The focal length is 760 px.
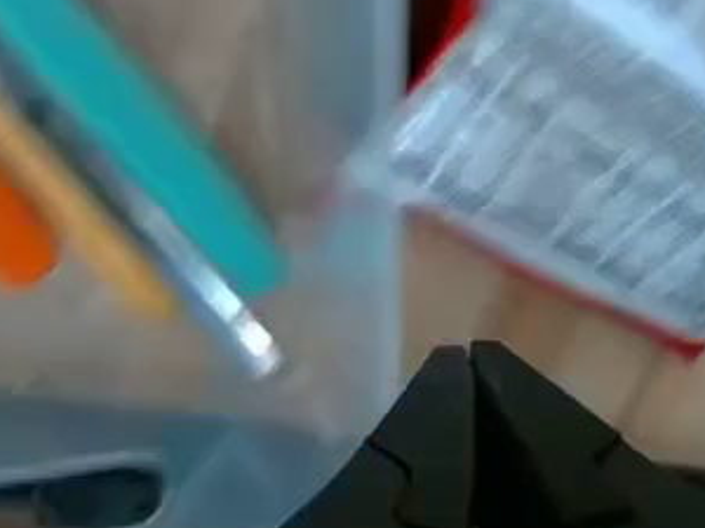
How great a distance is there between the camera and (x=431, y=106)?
0.154m

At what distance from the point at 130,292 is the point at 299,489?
0.079 meters

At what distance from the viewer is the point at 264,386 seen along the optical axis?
22.0 centimetres

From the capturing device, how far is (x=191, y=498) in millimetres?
215

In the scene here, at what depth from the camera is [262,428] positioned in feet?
0.744

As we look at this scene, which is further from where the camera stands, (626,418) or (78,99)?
(626,418)

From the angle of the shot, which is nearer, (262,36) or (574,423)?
(574,423)

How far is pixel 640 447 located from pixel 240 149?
0.599ft

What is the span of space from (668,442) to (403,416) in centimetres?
22.5

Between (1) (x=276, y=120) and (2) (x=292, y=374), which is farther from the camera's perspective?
(2) (x=292, y=374)

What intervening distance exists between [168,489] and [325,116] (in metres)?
0.111

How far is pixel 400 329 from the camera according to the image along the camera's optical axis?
21.9cm

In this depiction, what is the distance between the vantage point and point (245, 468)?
223 mm

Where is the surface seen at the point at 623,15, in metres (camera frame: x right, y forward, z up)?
(0.053, 0.145, 0.049)

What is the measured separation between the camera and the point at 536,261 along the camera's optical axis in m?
0.181

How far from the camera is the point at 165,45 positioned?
0.165 m

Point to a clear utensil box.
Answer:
(106,214)

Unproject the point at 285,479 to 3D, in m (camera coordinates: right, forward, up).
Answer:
(-0.019, 0.225, -0.063)
